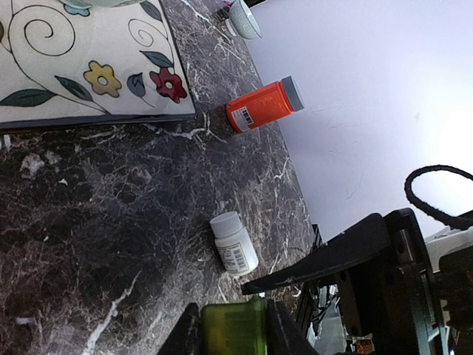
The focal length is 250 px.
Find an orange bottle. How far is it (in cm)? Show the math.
Position in the image: (262, 105)
Edges: (229, 121), (298, 91)
Apparent size = sqrt((298 - 229)**2 + (121 - 91)**2) = 75 px
Physical size ~ 10.6 cm
Depth = focal length * physical size / apparent size = 250 * 10.6 / 75 = 35.3 cm
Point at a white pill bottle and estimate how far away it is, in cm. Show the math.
Position in the image: (235, 242)
Edges: (221, 214), (246, 274)
Apparent size = sqrt((246 - 221)**2 + (274 - 214)**2) = 65 px
Physical size ~ 6.2 cm
Depth = focal length * physical size / apparent size = 250 * 6.2 / 65 = 23.8 cm
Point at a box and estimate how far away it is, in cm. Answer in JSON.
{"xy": [233, 329], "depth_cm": 7.8}
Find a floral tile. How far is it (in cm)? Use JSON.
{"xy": [82, 60], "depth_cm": 14.5}
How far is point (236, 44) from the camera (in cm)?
54.1
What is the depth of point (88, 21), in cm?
15.4
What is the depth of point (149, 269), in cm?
16.6
